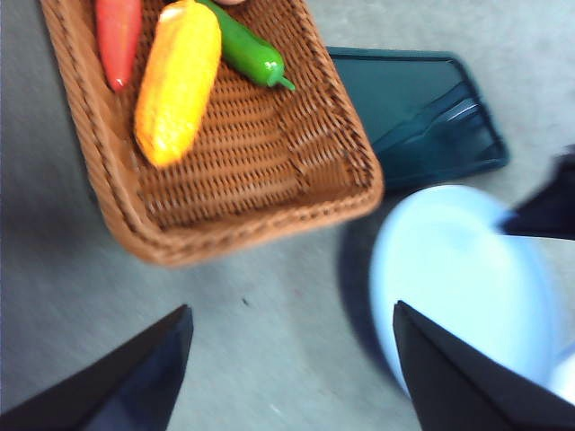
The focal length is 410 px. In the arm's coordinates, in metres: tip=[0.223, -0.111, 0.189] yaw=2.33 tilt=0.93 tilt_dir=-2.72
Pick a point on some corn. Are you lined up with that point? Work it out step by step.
Corn: at (178, 81)
Where the gripper would land, going straight down: (188, 381)
Offset right in the image ≈ -0.041 m
Offset up in the image ≈ 0.176 m
Image right, in the arm's axes = (cos(yaw), sin(yaw)) = (cos(2.33), sin(2.33)) = (-0.688, 0.725)
Image up, in the arm's axes = (-sin(yaw), cos(yaw)) = (-0.725, -0.688)
Move = offset right × image right + offset up × image up = -0.041 × (-0.688, 0.725) + 0.176 × (-0.725, -0.688) = (-0.099, -0.151) m
New position = tip + move = (0.223, -0.111) + (-0.099, -0.151) = (0.124, -0.262) m
Length of the move = √((-0.099)² + (-0.151)²) = 0.181 m
Lined up (within 0.02 m)? 0.181 ≥ 0.02, so no
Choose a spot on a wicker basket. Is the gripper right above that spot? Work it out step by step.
Wicker basket: at (243, 225)
Where the gripper would land, going straight down: (188, 381)
Offset right in the image ≈ 0.011 m
Offset up in the image ≈ 0.080 m
Image right, in the arm's axes = (cos(yaw), sin(yaw)) = (cos(2.33), sin(2.33)) = (-0.688, 0.725)
Image up, in the arm's axes = (-sin(yaw), cos(yaw)) = (-0.725, -0.688)
Move = offset right × image right + offset up × image up = 0.011 × (-0.688, 0.725) + 0.080 × (-0.725, -0.688) = (-0.066, -0.047) m
New position = tip + move = (0.223, -0.111) + (-0.066, -0.047) = (0.157, -0.158) m
Length of the move = √((-0.066)² + (-0.047)²) = 0.081 m
Lined up (within 0.02 m)? 0.081 ≥ 0.02, so no
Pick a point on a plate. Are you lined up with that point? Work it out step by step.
Plate: at (458, 270)
Where the gripper would land, going straight down: (188, 381)
Offset right in the image ≈ 0.248 m
Offset up in the image ≈ 0.108 m
Image right, in the arm's axes = (cos(yaw), sin(yaw)) = (cos(2.33), sin(2.33)) = (-0.688, 0.725)
Image up, in the arm's axes = (-sin(yaw), cos(yaw)) = (-0.725, -0.688)
Move = offset right × image right + offset up × image up = 0.248 × (-0.688, 0.725) + 0.108 × (-0.725, -0.688) = (-0.249, 0.105) m
New position = tip + move = (0.223, -0.111) + (-0.249, 0.105) = (-0.026, -0.006) m
Length of the move = √((-0.249)² + 0.105²) = 0.270 m
Lined up (within 0.02 m)? 0.270 ≥ 0.02, so no
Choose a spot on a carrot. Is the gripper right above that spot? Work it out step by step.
Carrot: at (118, 37)
Where the gripper would land, going straight down: (188, 381)
Offset right in the image ≈ -0.084 m
Offset up in the image ≈ 0.216 m
Image right, in the arm's axes = (cos(yaw), sin(yaw)) = (cos(2.33), sin(2.33)) = (-0.688, 0.725)
Image up, in the arm's axes = (-sin(yaw), cos(yaw)) = (-0.725, -0.688)
Move = offset right × image right + offset up × image up = -0.084 × (-0.688, 0.725) + 0.216 × (-0.725, -0.688) = (-0.099, -0.210) m
New position = tip + move = (0.223, -0.111) + (-0.099, -0.210) = (0.124, -0.321) m
Length of the move = √((-0.099)² + (-0.210)²) = 0.232 m
Lined up (within 0.02 m)? 0.232 ≥ 0.02, so no
